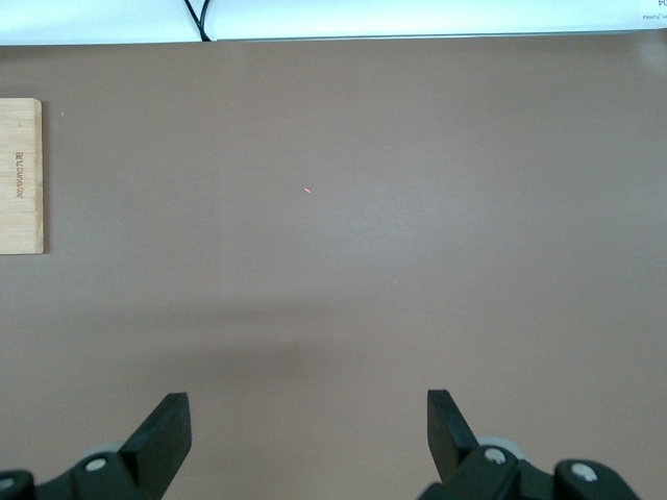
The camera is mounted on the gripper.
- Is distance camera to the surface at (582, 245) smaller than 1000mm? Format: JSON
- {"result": true}
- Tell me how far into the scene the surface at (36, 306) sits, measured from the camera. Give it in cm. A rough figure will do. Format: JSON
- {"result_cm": 62}
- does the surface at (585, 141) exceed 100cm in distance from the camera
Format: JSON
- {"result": false}
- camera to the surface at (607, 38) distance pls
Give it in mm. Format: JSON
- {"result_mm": 631}
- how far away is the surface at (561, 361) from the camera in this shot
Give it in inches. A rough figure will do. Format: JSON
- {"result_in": 25}
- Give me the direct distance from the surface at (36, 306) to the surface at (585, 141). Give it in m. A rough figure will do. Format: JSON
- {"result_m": 0.90}
